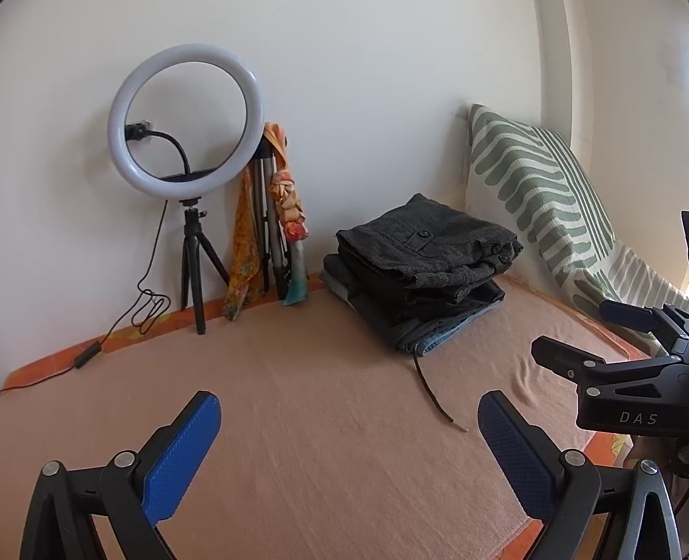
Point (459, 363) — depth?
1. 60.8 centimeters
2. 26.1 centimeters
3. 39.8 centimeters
3.
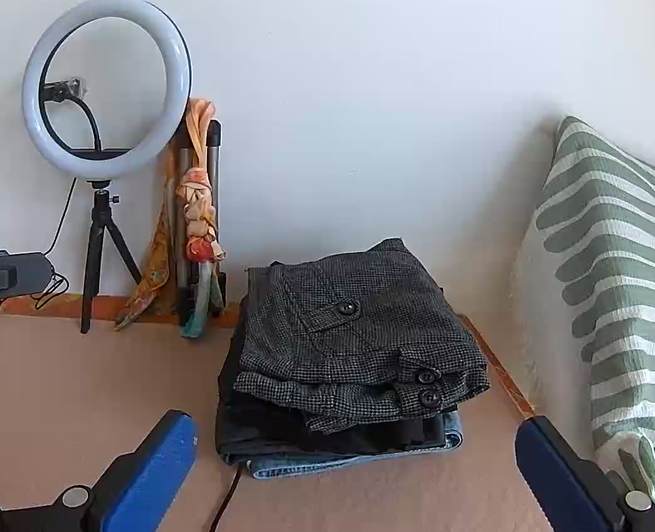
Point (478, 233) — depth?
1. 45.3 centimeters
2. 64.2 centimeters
2.
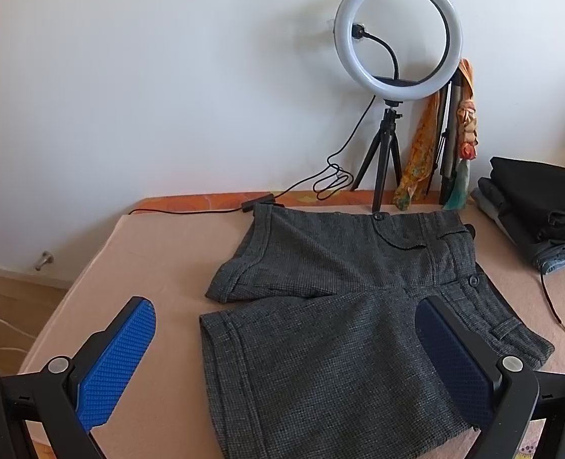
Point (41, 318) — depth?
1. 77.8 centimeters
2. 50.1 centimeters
1.
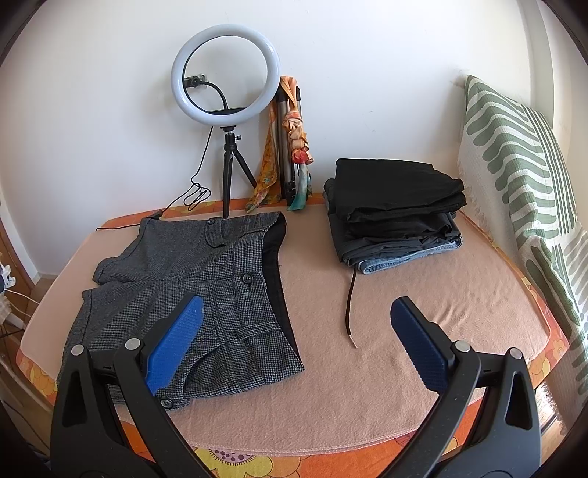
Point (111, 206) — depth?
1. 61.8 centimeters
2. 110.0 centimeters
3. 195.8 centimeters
1.
